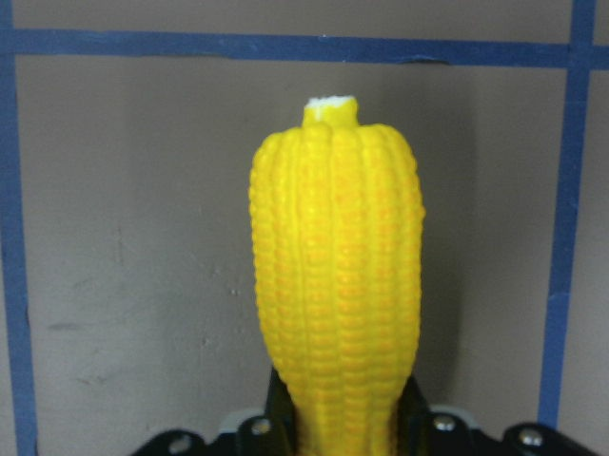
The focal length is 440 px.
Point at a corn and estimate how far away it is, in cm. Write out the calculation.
Location: (337, 211)
Edges: (256, 276), (420, 276)
Size in pixels = 420 - 256 = 164 px
Physical size ≈ 4.9 cm
Depth = focal length · physical size / size in pixels = 440 · 4.9 / 164 = 13.1 cm
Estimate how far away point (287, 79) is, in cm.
17.9
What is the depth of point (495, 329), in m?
0.20
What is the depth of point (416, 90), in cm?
18.2
